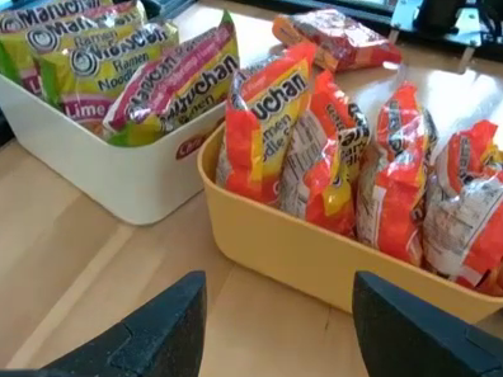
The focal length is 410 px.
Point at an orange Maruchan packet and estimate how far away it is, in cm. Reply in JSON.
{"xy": [478, 221], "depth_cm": 21.2}
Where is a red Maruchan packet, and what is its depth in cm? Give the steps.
Position in the image: (353, 47)
Opposite edges: (285, 15), (379, 65)
Size in pixels = √((379 - 285)² + (65 - 15)²) = 106 px
Actual size ≈ 14.1 cm
Distance = focal length · actual size / size in pixels = 410 · 14.1 / 106 = 54.5 cm
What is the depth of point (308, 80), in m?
0.291
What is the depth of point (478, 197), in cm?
21.5
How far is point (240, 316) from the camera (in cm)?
27.3
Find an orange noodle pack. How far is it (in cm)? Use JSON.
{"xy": [339, 146], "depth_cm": 23.7}
